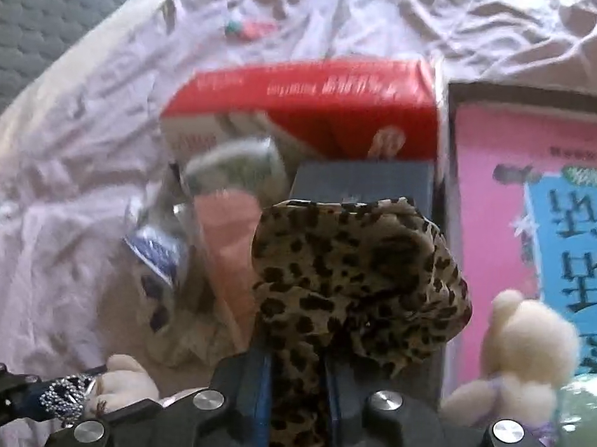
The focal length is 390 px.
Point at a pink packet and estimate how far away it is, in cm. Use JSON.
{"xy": [224, 244], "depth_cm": 19.1}
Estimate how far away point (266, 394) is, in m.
0.08
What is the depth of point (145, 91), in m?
0.42
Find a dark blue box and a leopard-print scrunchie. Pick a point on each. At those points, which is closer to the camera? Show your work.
Dark blue box: at (362, 181), depth ≈ 19.9 cm
Leopard-print scrunchie: at (360, 289), depth ≈ 10.3 cm
Compare the depths: 10.3 < 19.9
Answer: leopard-print scrunchie
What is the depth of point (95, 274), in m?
0.26
